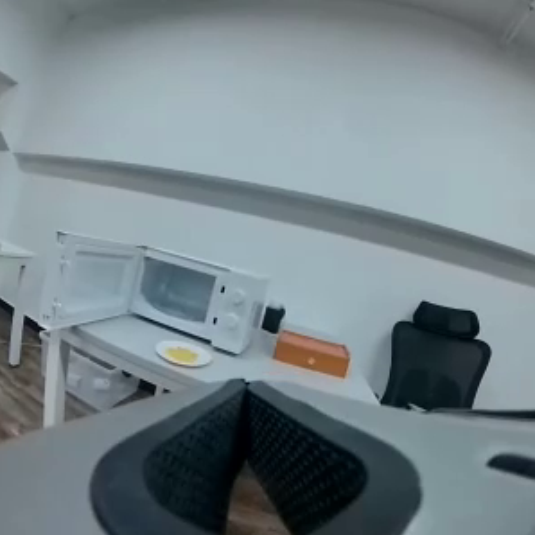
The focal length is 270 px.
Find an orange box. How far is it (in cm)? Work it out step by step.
Location: (302, 350)
Endpoints: (277, 345), (349, 363)
Size in pixels = sqrt((349 - 277)^2 + (363 - 345)^2) = 74 px
Physical size ≈ 24.5 cm
Distance = focal length * physical size / size in pixels = 270 * 24.5 / 74 = 89.4 cm
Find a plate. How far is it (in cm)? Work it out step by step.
Location: (173, 350)
Endpoints: (156, 351), (210, 356)
Size in pixels = sqrt((210 - 156)^2 + (356 - 351)^2) = 54 px
Physical size ≈ 15.1 cm
Distance = focal length * physical size / size in pixels = 270 * 15.1 / 54 = 75.5 cm
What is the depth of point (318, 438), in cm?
6.9
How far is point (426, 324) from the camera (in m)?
1.29
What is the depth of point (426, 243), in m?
1.43
